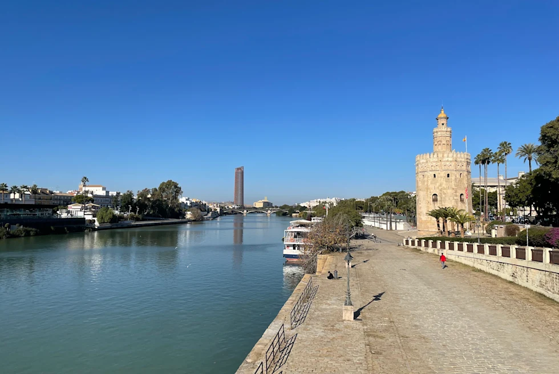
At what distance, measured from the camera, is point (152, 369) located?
14938 mm

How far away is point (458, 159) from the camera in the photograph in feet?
161

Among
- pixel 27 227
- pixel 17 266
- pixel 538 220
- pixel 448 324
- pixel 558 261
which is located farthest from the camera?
pixel 27 227

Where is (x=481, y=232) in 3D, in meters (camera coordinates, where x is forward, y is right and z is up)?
(50.75, 28.19, -6.34)

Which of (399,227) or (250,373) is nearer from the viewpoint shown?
(250,373)

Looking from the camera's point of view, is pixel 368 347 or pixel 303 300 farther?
pixel 303 300

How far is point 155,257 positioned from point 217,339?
106ft

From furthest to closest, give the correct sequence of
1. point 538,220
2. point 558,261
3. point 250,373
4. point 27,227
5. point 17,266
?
point 27,227, point 538,220, point 17,266, point 558,261, point 250,373

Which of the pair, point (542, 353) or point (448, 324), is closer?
point (542, 353)

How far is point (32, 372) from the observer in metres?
15.0

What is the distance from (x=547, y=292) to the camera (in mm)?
17484

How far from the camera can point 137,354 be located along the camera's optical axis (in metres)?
16.6

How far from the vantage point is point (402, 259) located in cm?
3180

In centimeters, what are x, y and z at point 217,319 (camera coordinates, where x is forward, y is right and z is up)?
(2112, -363, -772)

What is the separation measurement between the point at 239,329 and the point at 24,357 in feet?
32.5

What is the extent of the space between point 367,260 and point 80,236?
6573 cm

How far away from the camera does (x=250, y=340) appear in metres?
18.0

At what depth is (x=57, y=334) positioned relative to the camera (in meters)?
19.1

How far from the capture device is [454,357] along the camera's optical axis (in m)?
10.7

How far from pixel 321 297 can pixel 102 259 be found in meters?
36.0

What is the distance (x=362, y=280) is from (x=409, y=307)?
6362 mm

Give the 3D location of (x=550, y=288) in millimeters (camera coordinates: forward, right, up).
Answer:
(17172, 12830, -4816)

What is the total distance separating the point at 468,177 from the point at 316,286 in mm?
38158
